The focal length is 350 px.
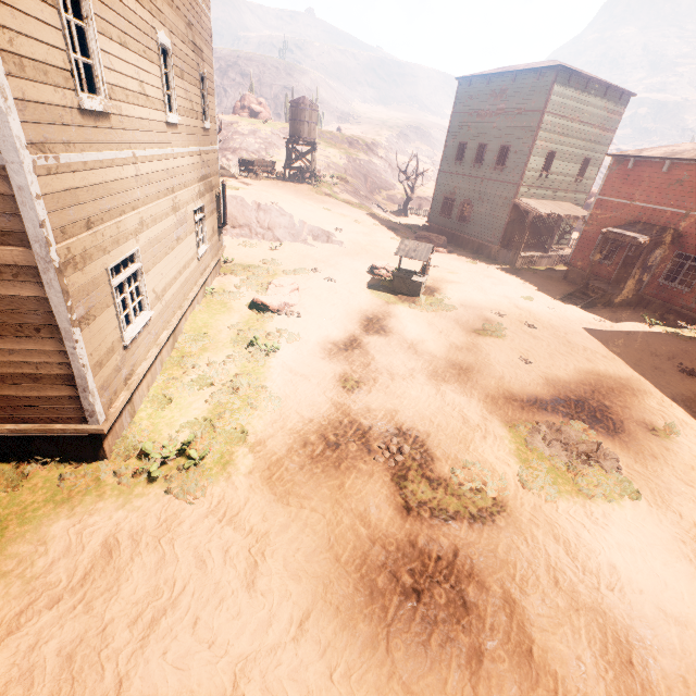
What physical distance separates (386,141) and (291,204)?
4814 cm

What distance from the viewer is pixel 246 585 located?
5031 mm

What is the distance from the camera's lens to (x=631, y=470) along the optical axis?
8000 millimetres

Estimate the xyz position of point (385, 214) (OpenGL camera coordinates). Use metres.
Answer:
(3.81, 13.52, -35.31)

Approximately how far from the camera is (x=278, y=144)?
43.0 meters

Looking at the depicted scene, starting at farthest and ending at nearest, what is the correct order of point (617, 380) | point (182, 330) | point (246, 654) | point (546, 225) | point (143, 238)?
point (546, 225) > point (617, 380) > point (182, 330) > point (143, 238) > point (246, 654)

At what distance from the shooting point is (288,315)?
12.8 metres

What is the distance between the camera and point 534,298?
18.1 metres

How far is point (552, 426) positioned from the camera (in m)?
8.49

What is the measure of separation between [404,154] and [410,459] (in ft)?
222

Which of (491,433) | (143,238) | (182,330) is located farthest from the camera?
(182,330)

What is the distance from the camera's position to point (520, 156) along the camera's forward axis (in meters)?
22.3

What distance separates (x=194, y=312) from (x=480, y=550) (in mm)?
10633

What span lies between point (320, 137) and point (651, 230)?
43.8 meters

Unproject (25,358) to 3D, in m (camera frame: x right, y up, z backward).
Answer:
(-4.80, -0.15, -5.18)

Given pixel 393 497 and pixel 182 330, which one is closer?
pixel 393 497

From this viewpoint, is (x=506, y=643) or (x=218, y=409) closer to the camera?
(x=506, y=643)

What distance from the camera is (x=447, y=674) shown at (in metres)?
4.42

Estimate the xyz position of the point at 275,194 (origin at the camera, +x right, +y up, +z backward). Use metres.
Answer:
(-5.52, 11.75, -26.58)

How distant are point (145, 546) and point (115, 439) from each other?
2398mm

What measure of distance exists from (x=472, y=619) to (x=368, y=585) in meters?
1.54

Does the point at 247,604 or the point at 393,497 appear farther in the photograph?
the point at 393,497

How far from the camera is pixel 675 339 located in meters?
14.8
